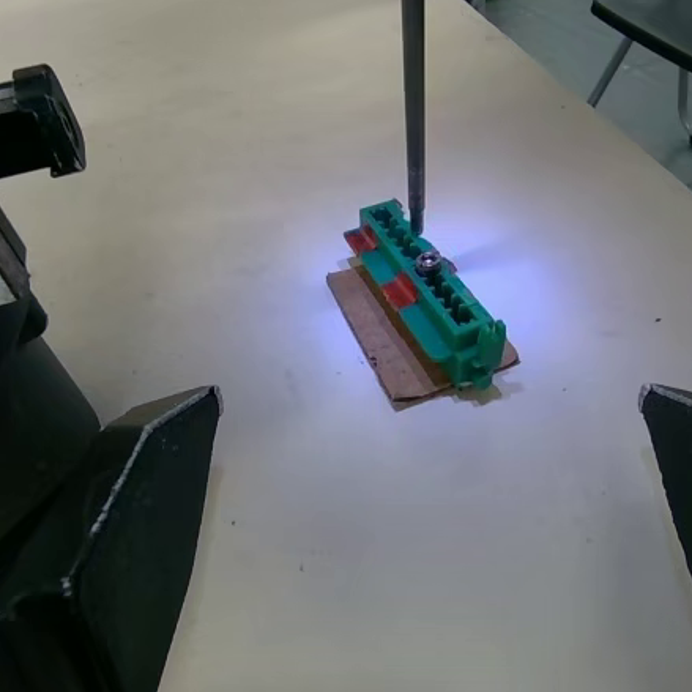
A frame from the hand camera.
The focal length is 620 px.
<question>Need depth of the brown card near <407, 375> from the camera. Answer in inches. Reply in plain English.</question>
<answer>Relative to the camera, the brown card near <407, 375> sits at a depth of 4.7 in.</answer>
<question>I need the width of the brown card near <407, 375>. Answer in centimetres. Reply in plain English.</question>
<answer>A gripper closing on the brown card near <407, 375> needs an opening of about 1.0 cm.</answer>
